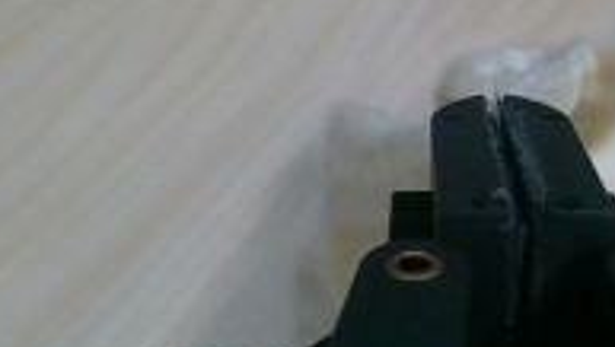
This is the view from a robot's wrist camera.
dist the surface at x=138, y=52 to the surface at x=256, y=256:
0.090 m
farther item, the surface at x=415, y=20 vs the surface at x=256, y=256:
The surface at x=415, y=20
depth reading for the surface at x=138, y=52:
0.253 m
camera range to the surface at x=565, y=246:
0.077 m
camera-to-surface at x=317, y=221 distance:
0.214 m
